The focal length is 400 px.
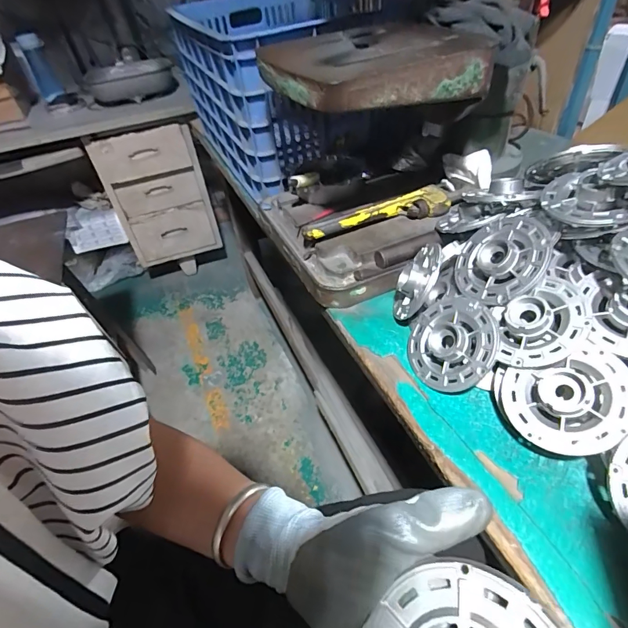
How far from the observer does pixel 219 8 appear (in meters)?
1.093

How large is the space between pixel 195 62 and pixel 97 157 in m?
0.682

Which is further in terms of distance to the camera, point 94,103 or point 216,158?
point 94,103

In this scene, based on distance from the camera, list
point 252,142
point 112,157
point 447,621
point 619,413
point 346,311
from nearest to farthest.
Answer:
point 447,621 → point 619,413 → point 346,311 → point 252,142 → point 112,157

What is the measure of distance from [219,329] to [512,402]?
52.17 inches

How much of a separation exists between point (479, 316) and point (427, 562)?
298mm

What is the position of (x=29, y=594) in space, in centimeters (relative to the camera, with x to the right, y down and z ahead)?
(-14.1, 13.9, 19.9)

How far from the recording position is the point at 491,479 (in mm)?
401

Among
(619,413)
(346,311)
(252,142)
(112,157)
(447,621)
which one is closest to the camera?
(447,621)

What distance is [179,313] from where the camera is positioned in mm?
1725

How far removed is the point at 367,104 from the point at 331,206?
24.1cm

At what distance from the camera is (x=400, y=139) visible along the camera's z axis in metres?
0.787

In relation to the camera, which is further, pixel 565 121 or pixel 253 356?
pixel 253 356

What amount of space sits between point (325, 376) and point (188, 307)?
2.870 ft

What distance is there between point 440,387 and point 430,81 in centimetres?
36.3

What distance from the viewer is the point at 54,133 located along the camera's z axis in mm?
1392

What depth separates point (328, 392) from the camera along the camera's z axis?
1.092 m

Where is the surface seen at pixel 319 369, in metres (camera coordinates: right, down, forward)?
(0.015, 0.156, 1.130)

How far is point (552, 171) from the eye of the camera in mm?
510

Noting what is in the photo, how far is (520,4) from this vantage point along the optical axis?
0.557m

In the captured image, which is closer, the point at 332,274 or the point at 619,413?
the point at 619,413

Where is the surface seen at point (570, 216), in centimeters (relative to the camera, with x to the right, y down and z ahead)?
(27.9, -10.6, 43.9)

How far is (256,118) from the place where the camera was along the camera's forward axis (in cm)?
73.2
